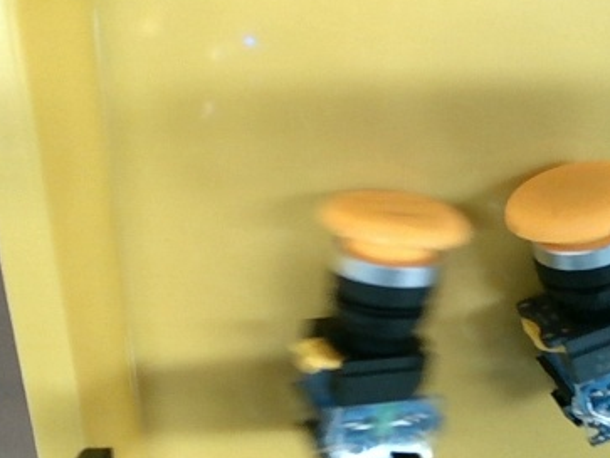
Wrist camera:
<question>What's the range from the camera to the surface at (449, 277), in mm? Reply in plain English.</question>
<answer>In this image, the depth of the surface at (449, 277) is roughly 208 mm.</answer>
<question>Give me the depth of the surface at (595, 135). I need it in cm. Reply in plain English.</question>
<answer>The surface at (595, 135) lies at roughly 19.5 cm from the camera.</answer>
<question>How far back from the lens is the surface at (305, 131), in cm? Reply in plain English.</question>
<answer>The camera sees the surface at (305, 131) at a depth of 18.9 cm.</answer>
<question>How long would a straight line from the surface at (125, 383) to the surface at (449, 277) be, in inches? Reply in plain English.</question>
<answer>The actual distance between the surface at (125, 383) and the surface at (449, 277) is close to 4.3 in.</answer>
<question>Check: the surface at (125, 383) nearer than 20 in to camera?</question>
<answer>yes</answer>
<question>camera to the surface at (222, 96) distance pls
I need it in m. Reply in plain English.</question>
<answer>In this image, the depth of the surface at (222, 96) is roughly 0.184 m.</answer>
